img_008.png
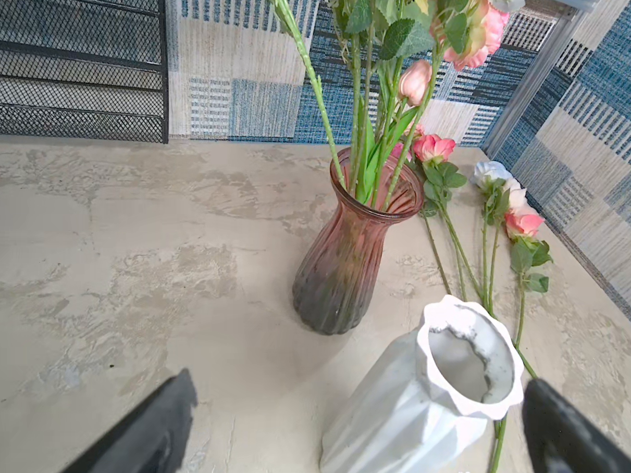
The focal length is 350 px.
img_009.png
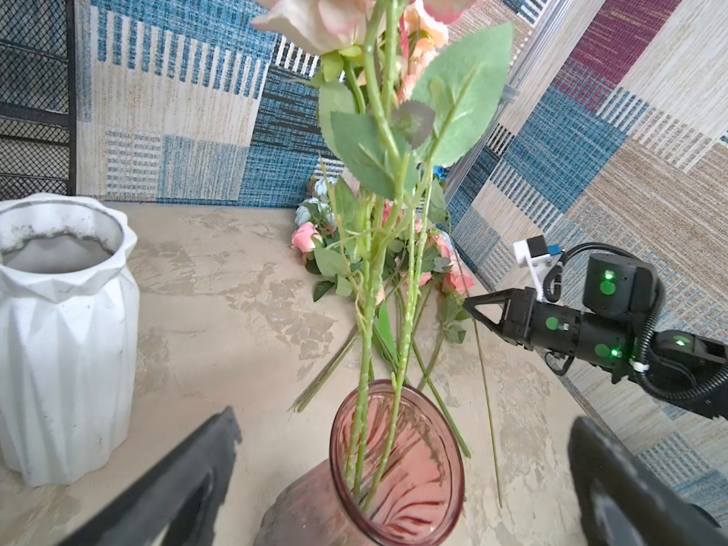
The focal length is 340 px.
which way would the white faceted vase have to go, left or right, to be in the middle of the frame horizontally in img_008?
left

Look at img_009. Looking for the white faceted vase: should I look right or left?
left

